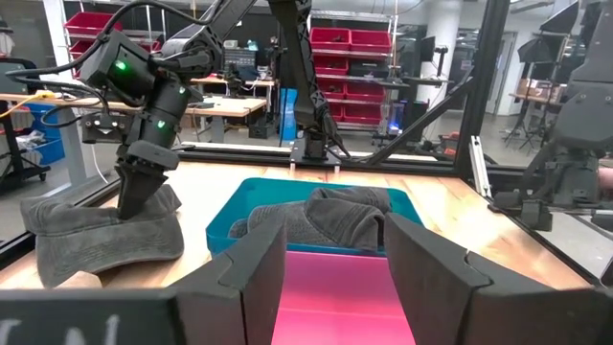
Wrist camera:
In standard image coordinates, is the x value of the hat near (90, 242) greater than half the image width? no
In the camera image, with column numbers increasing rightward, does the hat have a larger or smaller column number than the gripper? smaller
